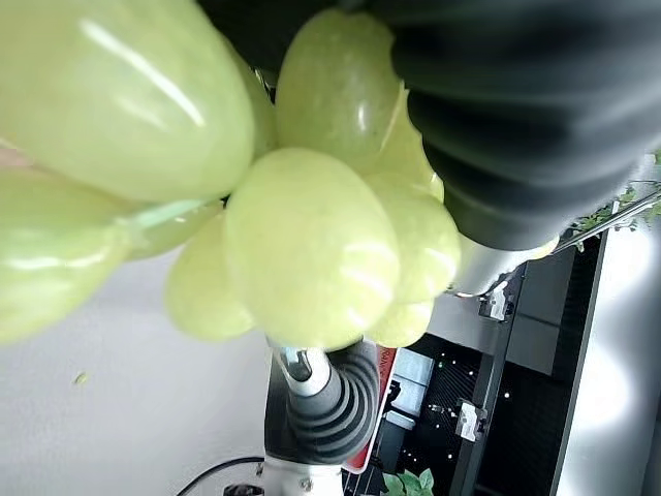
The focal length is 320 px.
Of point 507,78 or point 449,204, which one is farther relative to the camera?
point 449,204

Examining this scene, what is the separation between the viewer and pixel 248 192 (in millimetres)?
62

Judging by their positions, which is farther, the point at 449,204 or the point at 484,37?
the point at 449,204

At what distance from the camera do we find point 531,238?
0.255 feet

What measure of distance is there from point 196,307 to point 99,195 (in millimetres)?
33

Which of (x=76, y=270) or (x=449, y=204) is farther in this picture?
(x=449, y=204)

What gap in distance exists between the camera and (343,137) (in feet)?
0.228

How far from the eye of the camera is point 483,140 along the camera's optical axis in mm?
61

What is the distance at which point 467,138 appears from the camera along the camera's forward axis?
63mm

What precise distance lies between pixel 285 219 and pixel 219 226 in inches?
1.12

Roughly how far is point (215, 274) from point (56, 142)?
0.130 ft

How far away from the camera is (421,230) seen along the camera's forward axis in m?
0.074

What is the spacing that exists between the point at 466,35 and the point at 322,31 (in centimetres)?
2.8

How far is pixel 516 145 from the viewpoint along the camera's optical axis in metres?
0.058

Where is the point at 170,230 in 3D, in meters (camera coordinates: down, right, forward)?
(-0.007, -0.035, 0.069)

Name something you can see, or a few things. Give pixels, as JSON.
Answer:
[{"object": "grapes", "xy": [309, 248]}]

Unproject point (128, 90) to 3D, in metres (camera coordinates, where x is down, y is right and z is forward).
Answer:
(-0.024, -0.028, 0.044)

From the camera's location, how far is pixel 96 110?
4.3cm
